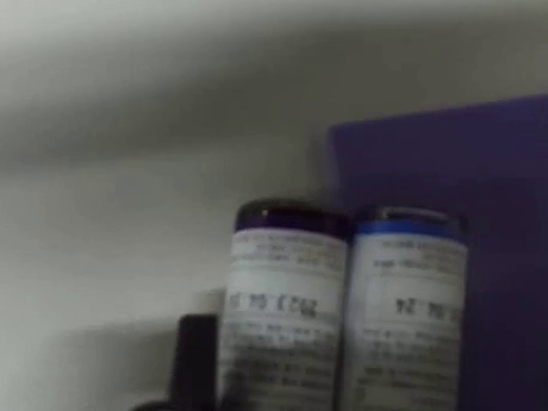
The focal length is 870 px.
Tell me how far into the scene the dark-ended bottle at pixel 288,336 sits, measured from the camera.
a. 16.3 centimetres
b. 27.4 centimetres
a. 16.3 centimetres
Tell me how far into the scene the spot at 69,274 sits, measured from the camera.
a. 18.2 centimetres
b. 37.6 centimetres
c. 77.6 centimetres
a. 18.2 centimetres
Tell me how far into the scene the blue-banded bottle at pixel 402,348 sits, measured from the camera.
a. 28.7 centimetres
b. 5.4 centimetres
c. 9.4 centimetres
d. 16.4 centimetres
d. 16.4 centimetres
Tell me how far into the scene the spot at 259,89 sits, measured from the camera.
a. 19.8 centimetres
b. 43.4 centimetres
a. 19.8 centimetres
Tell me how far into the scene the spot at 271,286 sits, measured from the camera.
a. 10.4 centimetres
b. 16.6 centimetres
b. 16.6 centimetres
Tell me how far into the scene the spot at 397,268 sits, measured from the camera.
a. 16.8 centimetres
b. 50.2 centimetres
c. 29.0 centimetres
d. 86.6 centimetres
a. 16.8 centimetres
